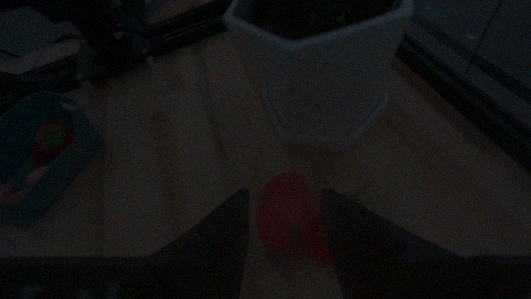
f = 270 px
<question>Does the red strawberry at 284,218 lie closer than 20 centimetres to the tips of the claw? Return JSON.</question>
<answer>{"answer": true}</answer>
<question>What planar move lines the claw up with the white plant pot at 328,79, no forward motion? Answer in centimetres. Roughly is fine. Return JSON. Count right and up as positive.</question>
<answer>{"right_cm": 4, "up_cm": 4}</answer>
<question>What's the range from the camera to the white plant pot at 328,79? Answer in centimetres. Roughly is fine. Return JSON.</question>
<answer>{"answer_cm": 19}</answer>
